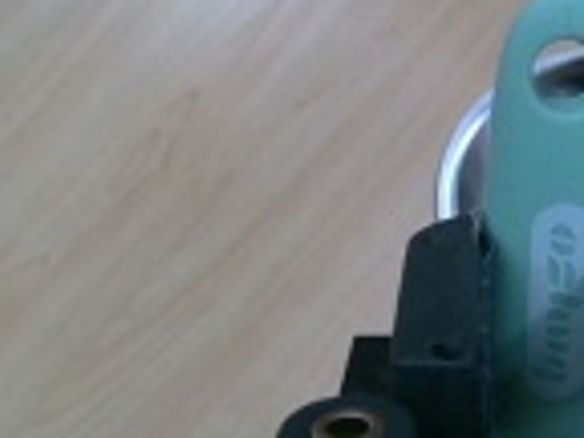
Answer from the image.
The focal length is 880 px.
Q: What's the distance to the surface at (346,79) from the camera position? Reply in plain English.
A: The surface at (346,79) sits about 40.7 centimeters away.
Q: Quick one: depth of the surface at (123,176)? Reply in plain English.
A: About 41.5 centimeters.
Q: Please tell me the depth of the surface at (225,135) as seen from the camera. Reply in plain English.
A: I'd say 41.0 centimeters.
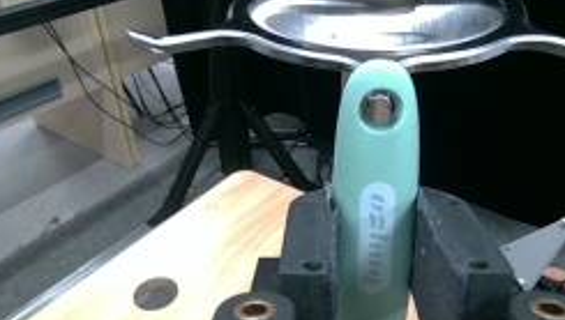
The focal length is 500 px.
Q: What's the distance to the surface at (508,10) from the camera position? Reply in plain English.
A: The surface at (508,10) sits about 13.6 centimeters away.
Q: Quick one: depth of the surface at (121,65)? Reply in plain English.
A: About 170.9 centimeters.
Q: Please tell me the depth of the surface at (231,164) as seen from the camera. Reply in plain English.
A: I'd say 174.1 centimeters.
